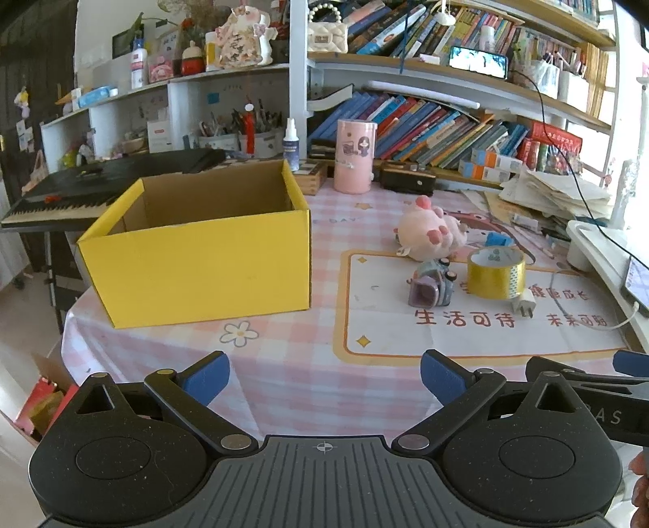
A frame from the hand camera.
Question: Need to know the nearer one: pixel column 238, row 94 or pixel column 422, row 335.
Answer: Pixel column 422, row 335.

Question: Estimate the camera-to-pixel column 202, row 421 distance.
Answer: 6.7 centimeters.

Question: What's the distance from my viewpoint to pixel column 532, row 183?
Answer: 61.0 centimeters.

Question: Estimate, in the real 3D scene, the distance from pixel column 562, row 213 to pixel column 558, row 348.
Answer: 44.1 centimeters.

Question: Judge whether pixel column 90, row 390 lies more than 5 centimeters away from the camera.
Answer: Yes.

